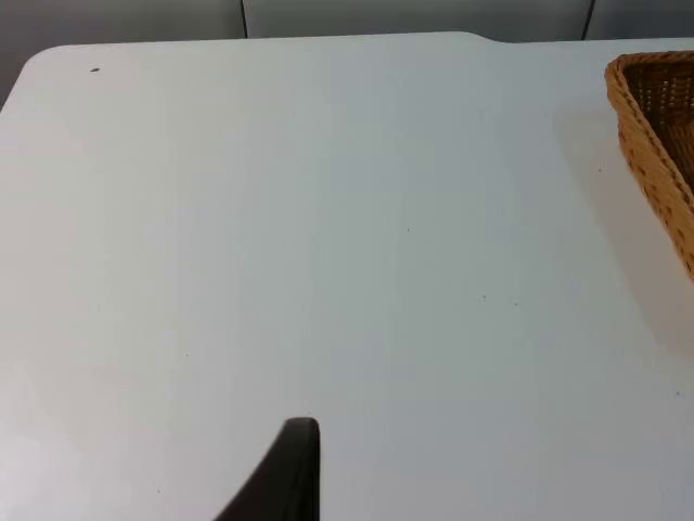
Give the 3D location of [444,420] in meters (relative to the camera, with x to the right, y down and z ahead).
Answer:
(0.060, 0.096, 0.430)

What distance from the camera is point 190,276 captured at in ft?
1.677

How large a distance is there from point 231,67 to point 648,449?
0.539 metres

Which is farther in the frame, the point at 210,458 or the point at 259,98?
the point at 259,98

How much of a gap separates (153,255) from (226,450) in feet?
0.603

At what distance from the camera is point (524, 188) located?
0.579 m

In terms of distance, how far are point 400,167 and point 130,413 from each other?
0.311 metres

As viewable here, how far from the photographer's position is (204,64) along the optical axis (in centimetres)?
71.4

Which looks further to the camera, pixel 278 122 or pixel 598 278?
pixel 278 122

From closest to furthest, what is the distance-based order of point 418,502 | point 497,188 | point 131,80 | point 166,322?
point 418,502 → point 166,322 → point 497,188 → point 131,80

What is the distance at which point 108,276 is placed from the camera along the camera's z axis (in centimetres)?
51.1

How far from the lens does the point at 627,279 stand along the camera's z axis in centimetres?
51.0

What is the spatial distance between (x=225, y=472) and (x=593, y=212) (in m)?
0.362

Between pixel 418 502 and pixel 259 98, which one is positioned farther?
pixel 259 98

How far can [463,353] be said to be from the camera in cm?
46.4

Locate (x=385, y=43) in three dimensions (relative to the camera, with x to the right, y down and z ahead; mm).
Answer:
(38, -253, 741)

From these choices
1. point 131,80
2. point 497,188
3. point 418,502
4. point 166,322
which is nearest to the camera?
point 418,502

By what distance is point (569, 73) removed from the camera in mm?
699

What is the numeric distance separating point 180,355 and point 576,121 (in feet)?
1.414

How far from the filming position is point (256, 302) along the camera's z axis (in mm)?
494

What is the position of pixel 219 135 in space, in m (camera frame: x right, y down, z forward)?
(-0.124, -0.130, 0.631)

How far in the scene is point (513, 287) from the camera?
505mm

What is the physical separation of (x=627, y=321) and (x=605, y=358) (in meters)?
0.040
